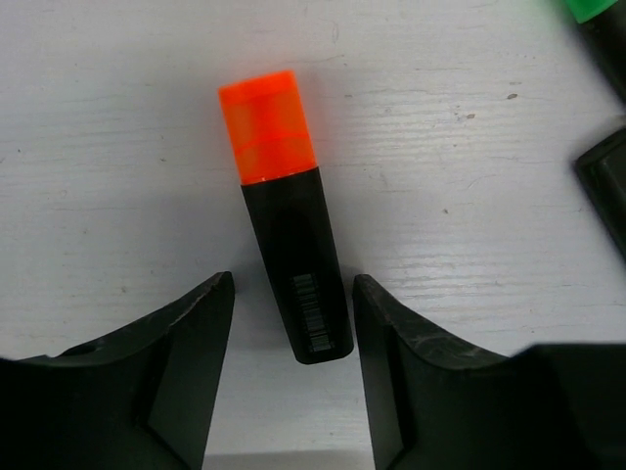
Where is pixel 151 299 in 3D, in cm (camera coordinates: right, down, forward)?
(-6.3, 2.5, 15.6)

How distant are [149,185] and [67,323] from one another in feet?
0.235

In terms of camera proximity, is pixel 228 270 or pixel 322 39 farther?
pixel 228 270

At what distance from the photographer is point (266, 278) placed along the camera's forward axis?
0.152 metres

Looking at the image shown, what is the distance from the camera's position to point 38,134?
0.460ft

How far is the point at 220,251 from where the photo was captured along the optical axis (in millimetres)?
149

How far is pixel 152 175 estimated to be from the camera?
143 millimetres

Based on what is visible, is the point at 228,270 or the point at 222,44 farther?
the point at 228,270

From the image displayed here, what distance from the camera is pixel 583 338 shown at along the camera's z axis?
0.153m

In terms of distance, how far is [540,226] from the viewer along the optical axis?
14.2 cm

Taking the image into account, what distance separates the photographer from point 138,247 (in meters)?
0.150

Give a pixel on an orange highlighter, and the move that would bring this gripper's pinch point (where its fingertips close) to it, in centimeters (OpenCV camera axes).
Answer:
(293, 245), offset (0.1, -1.5, -1.7)

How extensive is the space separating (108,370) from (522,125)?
14.3cm

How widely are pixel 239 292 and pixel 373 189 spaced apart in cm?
6.6

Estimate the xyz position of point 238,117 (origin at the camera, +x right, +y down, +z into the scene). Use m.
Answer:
(-0.022, -0.039, 0.123)

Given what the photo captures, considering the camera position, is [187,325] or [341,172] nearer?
[187,325]

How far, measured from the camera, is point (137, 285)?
15.4cm

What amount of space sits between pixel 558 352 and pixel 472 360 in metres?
0.037
